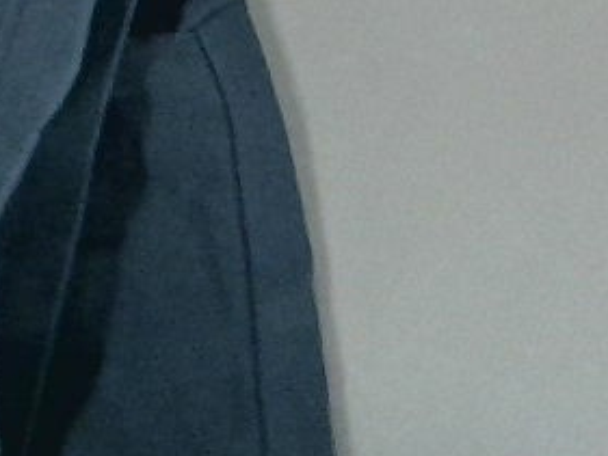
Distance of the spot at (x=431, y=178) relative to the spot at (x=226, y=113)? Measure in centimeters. 4.5 cm
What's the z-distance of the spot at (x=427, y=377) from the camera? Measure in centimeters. 20.0 cm
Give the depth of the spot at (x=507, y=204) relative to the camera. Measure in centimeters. 20.9 cm
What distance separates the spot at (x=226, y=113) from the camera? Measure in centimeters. 20.7 cm
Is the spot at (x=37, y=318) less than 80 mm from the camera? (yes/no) no
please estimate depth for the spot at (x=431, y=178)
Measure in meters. 0.209 m
